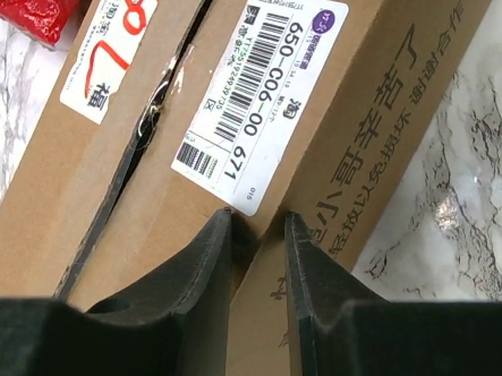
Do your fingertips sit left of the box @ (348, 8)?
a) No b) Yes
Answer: b) Yes
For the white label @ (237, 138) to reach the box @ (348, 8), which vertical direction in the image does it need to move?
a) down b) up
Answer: b) up
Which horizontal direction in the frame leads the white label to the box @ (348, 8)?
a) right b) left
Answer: a) right
